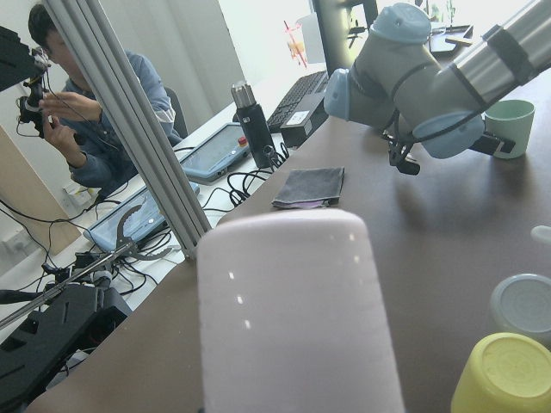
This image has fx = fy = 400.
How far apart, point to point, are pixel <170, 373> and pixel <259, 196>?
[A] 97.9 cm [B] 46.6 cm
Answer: [B] 46.6 cm
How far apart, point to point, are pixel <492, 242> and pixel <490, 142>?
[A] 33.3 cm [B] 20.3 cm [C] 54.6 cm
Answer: [B] 20.3 cm
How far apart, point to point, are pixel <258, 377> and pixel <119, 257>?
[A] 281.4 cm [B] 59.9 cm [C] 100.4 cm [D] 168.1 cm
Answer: [C] 100.4 cm
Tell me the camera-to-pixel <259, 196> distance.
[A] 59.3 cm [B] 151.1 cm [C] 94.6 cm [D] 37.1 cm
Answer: [C] 94.6 cm
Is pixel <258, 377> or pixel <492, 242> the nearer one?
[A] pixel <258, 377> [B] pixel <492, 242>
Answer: [A] pixel <258, 377>
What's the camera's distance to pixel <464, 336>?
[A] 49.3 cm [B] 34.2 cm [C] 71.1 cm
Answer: [A] 49.3 cm
